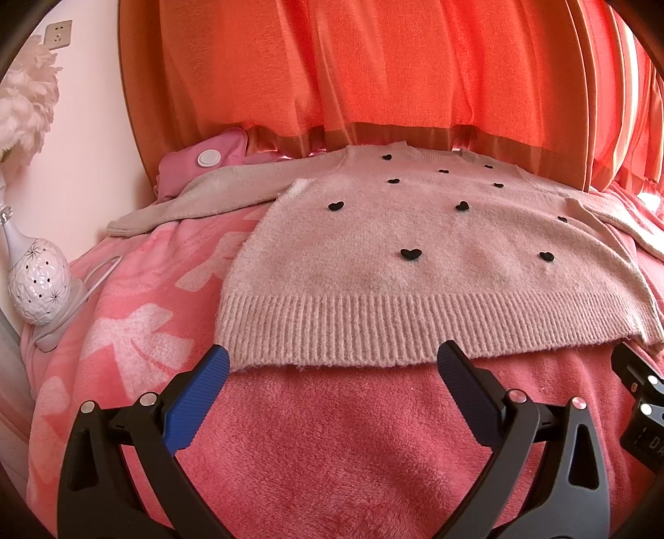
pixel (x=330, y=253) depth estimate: 0.227 metres
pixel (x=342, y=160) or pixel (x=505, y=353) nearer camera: pixel (x=505, y=353)
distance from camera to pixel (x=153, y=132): 0.447 metres
